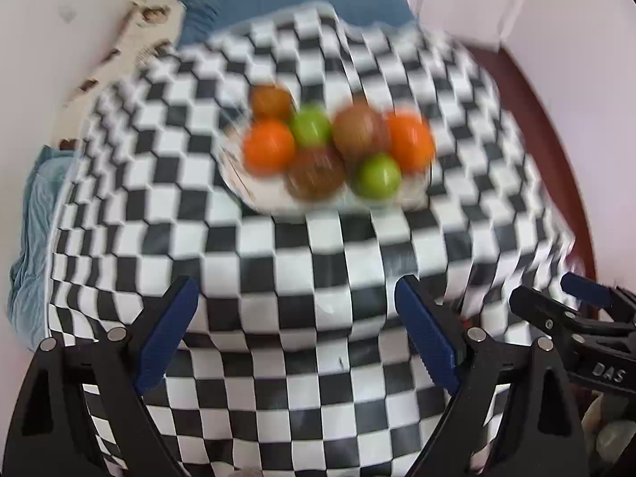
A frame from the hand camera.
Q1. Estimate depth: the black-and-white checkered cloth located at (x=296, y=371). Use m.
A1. 0.292 metres.

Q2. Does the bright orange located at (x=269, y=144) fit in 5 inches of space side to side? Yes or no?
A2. Yes.

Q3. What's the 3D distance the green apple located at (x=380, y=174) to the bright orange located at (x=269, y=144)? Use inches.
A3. 5.3 inches.

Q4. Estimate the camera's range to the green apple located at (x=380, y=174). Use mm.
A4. 302 millimetres.

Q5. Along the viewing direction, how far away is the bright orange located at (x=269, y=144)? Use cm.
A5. 31.6 centimetres.

